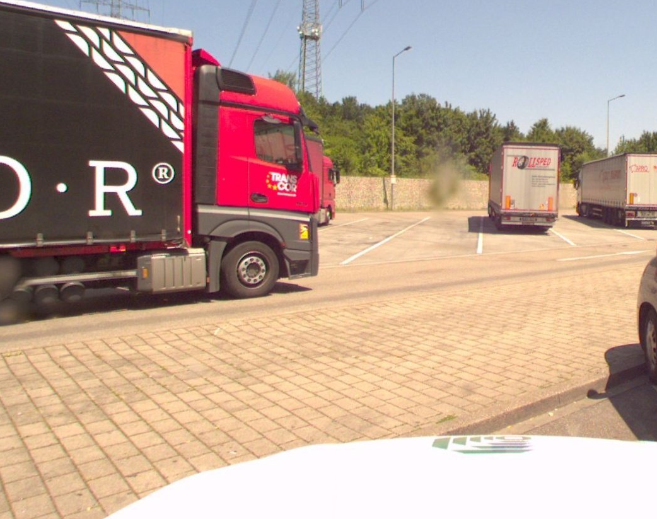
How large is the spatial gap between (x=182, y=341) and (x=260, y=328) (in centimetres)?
88

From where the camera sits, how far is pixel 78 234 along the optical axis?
357 inches

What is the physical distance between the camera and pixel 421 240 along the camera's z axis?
22586 millimetres

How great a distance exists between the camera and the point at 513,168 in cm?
2525

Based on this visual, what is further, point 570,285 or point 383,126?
point 383,126

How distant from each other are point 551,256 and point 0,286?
41.5 feet

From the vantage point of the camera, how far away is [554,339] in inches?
241

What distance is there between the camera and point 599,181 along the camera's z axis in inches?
1405

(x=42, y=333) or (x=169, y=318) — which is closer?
(x=42, y=333)

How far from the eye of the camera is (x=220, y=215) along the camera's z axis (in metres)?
10.1

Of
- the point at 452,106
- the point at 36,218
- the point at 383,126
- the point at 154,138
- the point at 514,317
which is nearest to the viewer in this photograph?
the point at 514,317

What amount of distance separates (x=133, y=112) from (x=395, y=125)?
49.3 meters

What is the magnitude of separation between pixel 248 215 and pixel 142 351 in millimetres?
4230

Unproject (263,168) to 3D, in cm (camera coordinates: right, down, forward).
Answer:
(-96, -148, 1042)

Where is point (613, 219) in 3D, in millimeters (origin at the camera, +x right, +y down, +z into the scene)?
(16271, -2165, 32304)

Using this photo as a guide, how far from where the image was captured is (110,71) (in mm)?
9050

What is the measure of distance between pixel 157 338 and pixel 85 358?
31.4 inches

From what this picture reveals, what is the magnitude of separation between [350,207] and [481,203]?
13.9 metres

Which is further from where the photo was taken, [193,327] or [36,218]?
[36,218]

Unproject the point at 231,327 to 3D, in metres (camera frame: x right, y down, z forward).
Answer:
(-0.97, 0.72, 7.30)

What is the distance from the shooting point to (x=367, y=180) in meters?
47.9

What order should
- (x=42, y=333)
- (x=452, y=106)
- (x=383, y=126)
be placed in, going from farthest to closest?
(x=452, y=106), (x=383, y=126), (x=42, y=333)

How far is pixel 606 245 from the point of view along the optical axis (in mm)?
20570
